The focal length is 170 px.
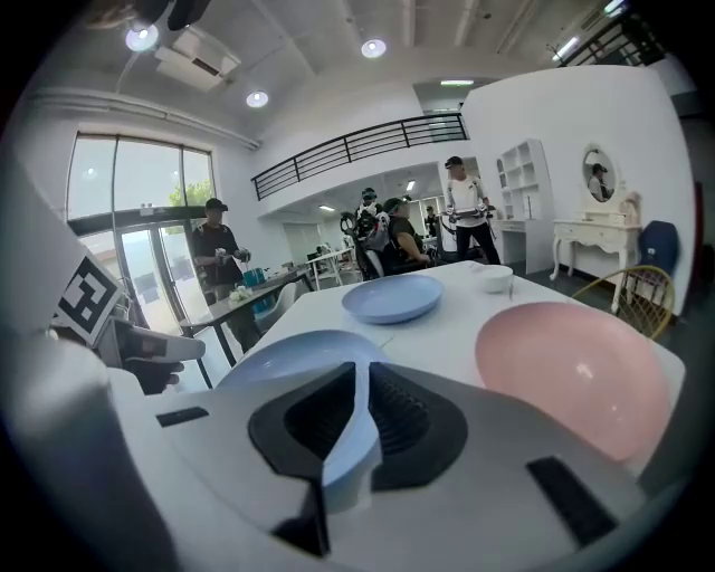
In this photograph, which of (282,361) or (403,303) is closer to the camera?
(282,361)

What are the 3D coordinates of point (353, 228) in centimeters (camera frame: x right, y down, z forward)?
(-7.8, -40.5, 121.7)

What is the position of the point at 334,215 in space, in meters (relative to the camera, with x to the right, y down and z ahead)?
(-1.195, -2.753, 6.499)

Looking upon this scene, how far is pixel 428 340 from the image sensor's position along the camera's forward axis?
0.823 ft

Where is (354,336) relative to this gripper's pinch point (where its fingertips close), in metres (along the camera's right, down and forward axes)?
(-0.007, 0.030, 0.144)

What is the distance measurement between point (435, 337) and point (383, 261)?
1141 millimetres

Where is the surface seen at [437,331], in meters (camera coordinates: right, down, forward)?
(0.124, 0.082, 0.265)

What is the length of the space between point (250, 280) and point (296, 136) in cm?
418.1

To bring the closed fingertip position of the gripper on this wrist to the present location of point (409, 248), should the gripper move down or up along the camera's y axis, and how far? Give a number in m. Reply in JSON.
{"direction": "up", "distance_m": 0.301}

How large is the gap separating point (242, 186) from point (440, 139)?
5513 mm

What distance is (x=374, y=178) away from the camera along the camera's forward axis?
3887mm

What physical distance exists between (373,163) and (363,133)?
0.96 m

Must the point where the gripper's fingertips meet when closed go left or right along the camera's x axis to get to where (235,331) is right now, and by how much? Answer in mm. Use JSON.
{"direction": "left", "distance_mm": 1292}

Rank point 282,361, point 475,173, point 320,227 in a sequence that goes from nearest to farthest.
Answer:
point 282,361 → point 475,173 → point 320,227

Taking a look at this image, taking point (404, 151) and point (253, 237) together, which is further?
point (253, 237)

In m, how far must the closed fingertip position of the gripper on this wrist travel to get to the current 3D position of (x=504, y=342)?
0.21

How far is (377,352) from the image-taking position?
0.698 ft

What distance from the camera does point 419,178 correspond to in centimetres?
432.1

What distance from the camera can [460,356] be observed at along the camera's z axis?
0.651 feet

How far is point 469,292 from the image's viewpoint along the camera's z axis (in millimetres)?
362

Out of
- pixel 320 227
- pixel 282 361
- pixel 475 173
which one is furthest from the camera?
pixel 320 227

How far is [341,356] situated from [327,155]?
16.480 feet

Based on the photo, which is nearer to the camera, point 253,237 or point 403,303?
point 403,303

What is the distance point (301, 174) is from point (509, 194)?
4862mm

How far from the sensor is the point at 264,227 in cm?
471.1

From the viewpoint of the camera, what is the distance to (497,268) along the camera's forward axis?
1.150 feet

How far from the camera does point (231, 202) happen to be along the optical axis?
356.5 cm
